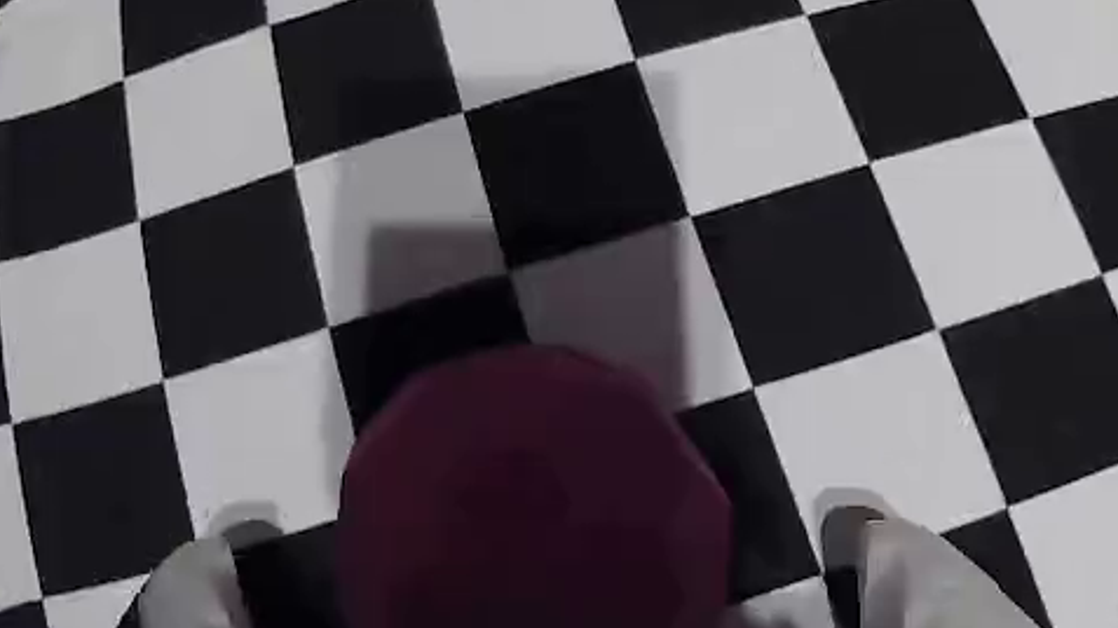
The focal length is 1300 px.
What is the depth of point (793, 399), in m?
0.131
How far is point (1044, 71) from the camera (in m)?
0.146
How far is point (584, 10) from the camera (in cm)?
14.5
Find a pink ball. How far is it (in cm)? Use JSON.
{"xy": [537, 537], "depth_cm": 9.4}
